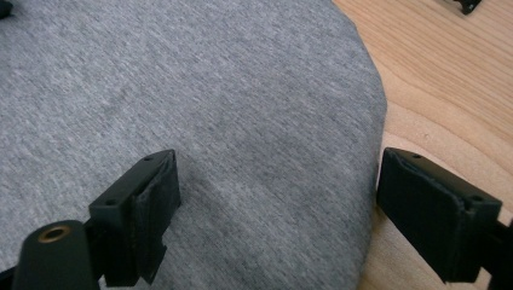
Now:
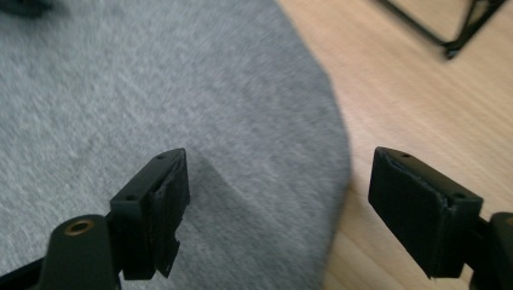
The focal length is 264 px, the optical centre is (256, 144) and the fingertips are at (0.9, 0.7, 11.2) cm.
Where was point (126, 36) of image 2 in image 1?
out of view
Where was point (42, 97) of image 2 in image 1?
[74, 54]
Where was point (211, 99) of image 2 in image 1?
[243, 49]
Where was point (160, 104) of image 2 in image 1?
[192, 55]
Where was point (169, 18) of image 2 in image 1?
out of view
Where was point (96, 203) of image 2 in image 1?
[129, 147]
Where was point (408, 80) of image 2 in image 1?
[431, 32]
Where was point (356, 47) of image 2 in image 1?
[379, 6]
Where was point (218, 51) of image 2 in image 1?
[247, 7]
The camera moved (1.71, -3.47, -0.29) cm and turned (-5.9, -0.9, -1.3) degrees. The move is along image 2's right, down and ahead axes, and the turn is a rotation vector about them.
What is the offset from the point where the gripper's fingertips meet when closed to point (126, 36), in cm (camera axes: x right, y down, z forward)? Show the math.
Match in image 1: out of view, so can't triangulate
Estimated depth ~ 12.5 cm
Right of the camera = (x - centre x) * depth / focal length = (126 - 256) * 12.5 / 264 = -6.2 cm
Down from the camera = (y - centre y) * depth / focal length = (36 - 144) * 12.5 / 264 = -5.1 cm
Offset = (right, down, depth) - fingertips = (-6.2, -5.1, 12.5) - (0.9, 0.7, 11.2) = (-7.1, -5.8, 1.3) cm
If I closed now, would that point be between the fingertips? no
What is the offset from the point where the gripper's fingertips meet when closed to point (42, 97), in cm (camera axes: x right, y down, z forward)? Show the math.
Match in image 1: (74, 54)
Lens distortion: small
Without the rotation = (74, 54) rotated by (5.9, 0.9, 1.3) degrees = (75, 19)
Shift in y = 19 - 97 = -78 px
Pixels from centre = 19 - 144 = -125 px
Depth = (focal length * move down - pixels from centre * move ahead) / shift = (264 * (-3.47) - (-125) * (-0.29)) / (-78) = (-916.08 - 36.25) / (-78) = -952.33 / (-78) = 12.2 cm
Right of the camera = (x - centre x) * depth / focal length = (42 - 256) * 12.2 / 264 = -9.9 cm
Down from the camera = (y - centre y) * depth / focal length = (97 - 144) * 12.2 / 264 = -2.2 cm
Offset = (right, down, depth) - fingertips = (-9.9, -2.2, 12.2) - (0.9, 0.7, 11.2) = (-10.8, -2.9, 1.0) cm
If I closed now, would that point be between the fingertips? no
